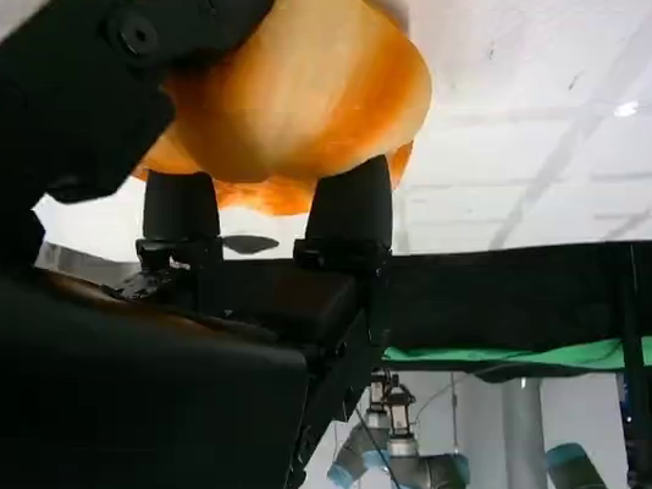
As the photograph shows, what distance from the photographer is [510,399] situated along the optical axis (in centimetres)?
158.3

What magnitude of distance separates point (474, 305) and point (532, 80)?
635 millimetres

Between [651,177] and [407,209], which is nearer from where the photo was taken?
[651,177]

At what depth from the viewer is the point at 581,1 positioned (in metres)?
0.137

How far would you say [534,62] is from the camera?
0.167 meters

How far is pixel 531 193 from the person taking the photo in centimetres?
30.7

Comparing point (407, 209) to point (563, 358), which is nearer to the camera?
point (407, 209)

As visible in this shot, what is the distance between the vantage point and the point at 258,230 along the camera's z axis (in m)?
0.402

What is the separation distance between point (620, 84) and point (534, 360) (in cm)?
67.2

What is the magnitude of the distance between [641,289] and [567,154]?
1.909 ft

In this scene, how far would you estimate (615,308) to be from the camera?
714mm

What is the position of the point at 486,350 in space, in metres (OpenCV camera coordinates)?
(0.253, 0.167, 0.765)

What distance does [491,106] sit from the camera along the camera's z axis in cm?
19.8

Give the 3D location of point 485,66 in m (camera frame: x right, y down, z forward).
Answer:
(0.057, -0.064, 0.170)

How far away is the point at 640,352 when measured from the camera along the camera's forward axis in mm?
684

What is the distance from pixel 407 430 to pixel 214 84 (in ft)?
4.175

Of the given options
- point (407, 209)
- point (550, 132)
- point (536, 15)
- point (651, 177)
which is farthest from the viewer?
point (407, 209)

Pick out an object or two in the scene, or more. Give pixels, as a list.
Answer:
- bread [300,83]
